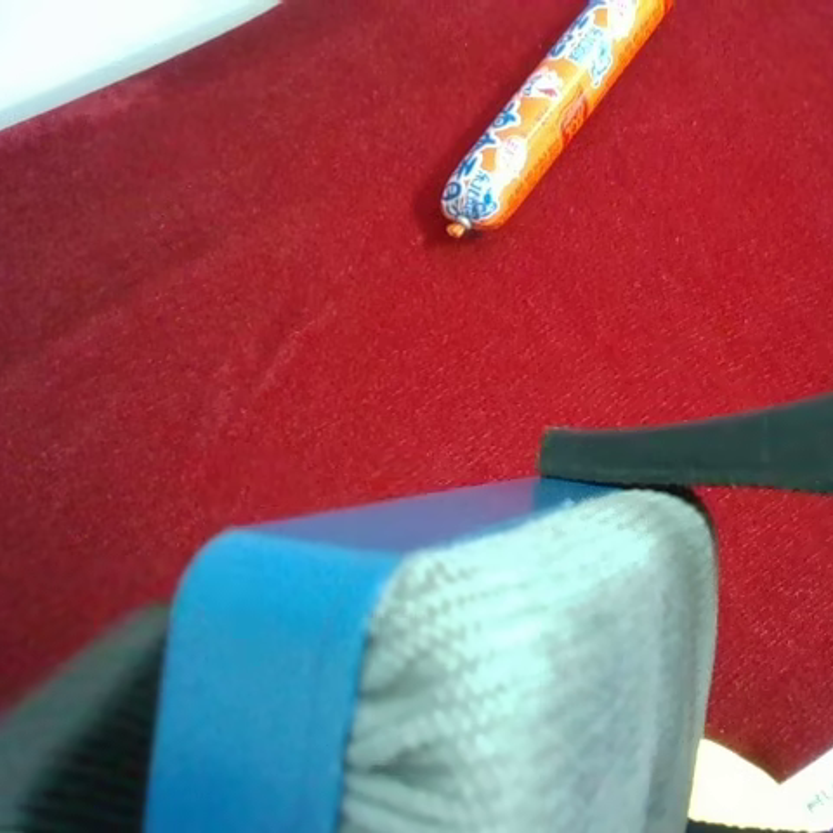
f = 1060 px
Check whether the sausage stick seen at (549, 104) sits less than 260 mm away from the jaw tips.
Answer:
No
